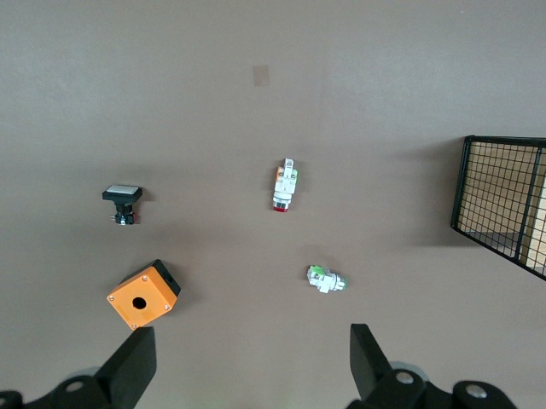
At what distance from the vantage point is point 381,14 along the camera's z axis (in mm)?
478

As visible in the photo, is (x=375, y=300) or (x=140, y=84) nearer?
(x=140, y=84)

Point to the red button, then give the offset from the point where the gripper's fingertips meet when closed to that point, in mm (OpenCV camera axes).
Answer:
[284, 185], offset (24, -97, 339)

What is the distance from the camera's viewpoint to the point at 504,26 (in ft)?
1.599

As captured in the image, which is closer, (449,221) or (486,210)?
(486,210)

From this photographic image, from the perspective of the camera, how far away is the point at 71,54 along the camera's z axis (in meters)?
0.479

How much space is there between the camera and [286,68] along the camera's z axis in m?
0.493

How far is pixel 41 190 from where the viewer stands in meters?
0.529

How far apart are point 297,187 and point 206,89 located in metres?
0.207

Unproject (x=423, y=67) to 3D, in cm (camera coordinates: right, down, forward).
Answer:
(22.4, -21.4, 49.8)

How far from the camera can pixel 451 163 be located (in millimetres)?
537

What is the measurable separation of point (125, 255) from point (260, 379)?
13.62 inches

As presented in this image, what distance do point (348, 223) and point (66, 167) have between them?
0.465 m

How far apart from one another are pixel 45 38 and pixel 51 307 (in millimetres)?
440

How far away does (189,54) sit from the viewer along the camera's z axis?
1.589 ft

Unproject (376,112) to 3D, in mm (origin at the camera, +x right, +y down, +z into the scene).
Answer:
(157, -149, 513)

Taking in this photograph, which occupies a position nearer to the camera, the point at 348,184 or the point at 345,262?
the point at 348,184

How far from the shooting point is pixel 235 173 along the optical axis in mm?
531
